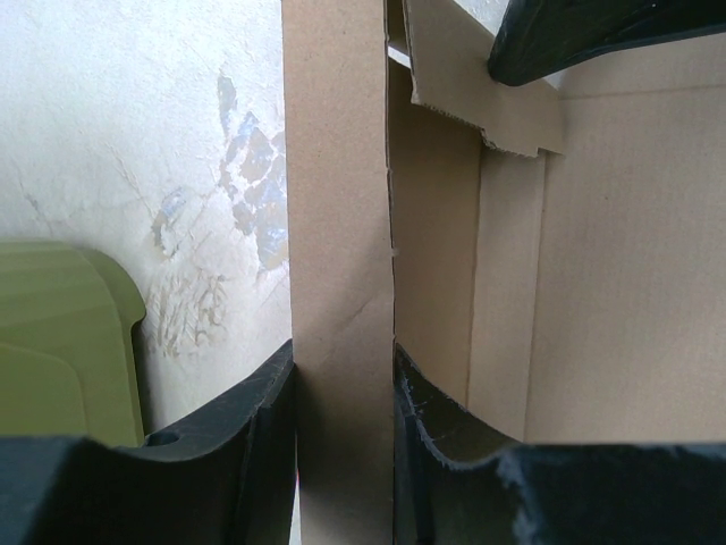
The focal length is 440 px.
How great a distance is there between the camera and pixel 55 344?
233mm

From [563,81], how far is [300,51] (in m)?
0.14

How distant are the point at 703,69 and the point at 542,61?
108mm

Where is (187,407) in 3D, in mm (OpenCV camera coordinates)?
(-126, 90, 304)

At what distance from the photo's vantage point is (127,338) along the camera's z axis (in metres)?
0.28

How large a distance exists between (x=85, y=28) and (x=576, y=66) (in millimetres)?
300

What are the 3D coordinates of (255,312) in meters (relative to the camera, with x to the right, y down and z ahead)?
(-0.070, 0.022, 0.272)

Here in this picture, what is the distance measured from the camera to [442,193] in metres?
0.18

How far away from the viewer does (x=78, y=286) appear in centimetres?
25.8

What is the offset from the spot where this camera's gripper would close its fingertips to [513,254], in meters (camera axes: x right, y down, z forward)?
(0.077, -0.035, 0.064)

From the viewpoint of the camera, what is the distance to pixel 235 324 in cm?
27.9

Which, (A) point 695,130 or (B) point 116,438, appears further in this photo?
(B) point 116,438

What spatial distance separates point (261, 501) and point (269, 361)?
0.05 m

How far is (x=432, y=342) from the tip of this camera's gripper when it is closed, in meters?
0.05

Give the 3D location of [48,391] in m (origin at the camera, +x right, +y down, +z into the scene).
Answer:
(-0.168, 0.060, 0.228)

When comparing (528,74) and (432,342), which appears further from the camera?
(432,342)

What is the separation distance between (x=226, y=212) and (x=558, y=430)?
0.22 meters

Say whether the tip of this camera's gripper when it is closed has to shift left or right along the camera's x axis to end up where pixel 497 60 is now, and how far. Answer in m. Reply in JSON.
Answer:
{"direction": "right", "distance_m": 0.042}

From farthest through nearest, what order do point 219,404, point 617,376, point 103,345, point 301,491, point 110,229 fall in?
point 110,229, point 103,345, point 617,376, point 301,491, point 219,404

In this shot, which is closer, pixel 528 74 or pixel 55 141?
pixel 528 74

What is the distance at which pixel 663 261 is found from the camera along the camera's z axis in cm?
18.9

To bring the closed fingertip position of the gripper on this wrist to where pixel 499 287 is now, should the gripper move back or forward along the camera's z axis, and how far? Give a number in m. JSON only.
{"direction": "forward", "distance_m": 0.068}

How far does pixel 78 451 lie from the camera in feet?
0.11

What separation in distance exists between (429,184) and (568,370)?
11.5cm

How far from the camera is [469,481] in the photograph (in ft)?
0.13

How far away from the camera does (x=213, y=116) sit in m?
0.26

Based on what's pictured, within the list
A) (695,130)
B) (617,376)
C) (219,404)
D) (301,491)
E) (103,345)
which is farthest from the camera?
(103,345)
